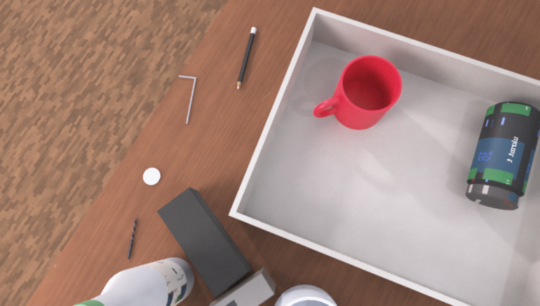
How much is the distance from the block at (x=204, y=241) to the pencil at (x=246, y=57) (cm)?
Roughly 28.0 cm.
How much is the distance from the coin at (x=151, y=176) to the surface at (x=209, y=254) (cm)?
Roughly 15.2 cm.
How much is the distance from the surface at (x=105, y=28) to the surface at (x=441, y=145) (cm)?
Roughly 129.1 cm.
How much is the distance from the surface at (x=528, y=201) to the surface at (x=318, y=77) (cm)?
Roughly 34.1 cm.
